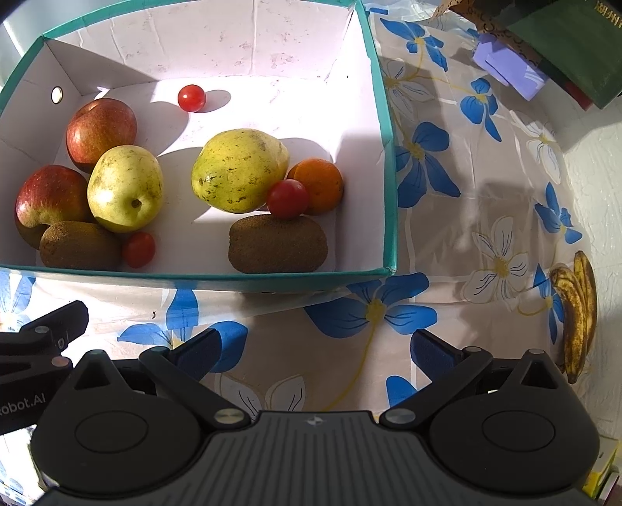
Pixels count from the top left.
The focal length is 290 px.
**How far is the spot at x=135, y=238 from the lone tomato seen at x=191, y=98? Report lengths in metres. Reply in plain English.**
I'd say 0.126 m.

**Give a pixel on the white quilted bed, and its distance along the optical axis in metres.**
There isn't a white quilted bed in this view.

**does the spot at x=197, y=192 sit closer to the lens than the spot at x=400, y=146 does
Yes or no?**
Yes

